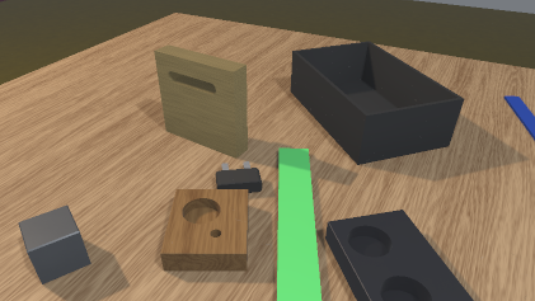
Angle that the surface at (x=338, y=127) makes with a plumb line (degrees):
0
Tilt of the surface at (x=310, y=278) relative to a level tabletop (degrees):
0
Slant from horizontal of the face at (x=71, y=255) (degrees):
90
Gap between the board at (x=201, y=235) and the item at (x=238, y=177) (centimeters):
1.3
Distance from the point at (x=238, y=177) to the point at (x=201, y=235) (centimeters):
8.8
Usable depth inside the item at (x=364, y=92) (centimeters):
5.4
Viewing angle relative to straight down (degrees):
57
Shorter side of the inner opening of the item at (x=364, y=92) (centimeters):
10.5
